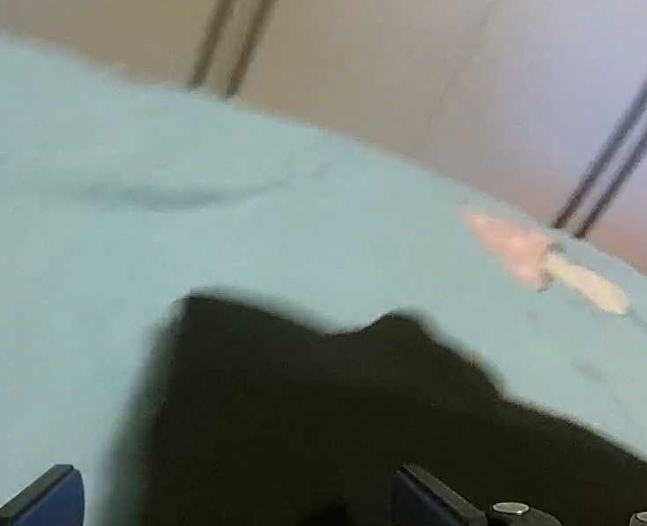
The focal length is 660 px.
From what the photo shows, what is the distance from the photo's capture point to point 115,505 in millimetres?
217

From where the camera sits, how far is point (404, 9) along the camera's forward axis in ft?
3.809

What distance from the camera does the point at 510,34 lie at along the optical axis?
1.175 meters

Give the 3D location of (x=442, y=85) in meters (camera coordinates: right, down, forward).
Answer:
(0.235, -0.343, 1.243)

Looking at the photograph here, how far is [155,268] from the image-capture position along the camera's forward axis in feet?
0.995

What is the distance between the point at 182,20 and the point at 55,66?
811 millimetres

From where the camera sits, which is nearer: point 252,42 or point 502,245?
point 502,245

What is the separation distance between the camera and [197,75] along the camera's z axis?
1.242 meters

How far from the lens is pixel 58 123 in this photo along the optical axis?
366mm

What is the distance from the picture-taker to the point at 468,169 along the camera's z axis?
1348 mm

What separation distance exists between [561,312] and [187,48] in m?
0.975

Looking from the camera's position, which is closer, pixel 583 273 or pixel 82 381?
pixel 82 381

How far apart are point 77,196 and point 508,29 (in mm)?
1061

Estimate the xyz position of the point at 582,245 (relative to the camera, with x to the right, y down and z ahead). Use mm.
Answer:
(237, -20, 577)

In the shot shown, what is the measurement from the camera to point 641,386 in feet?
1.358

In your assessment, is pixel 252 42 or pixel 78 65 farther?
pixel 252 42

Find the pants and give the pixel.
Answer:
(321, 439)

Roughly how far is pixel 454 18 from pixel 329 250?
93.8 cm
